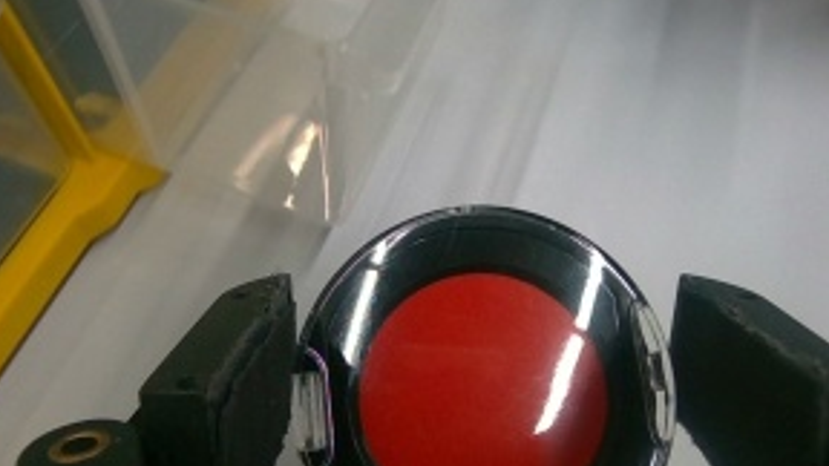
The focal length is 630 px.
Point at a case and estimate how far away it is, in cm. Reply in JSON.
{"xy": [482, 395], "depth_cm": 8.6}
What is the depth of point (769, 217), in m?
0.26
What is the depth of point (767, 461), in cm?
7.3
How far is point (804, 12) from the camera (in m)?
0.33
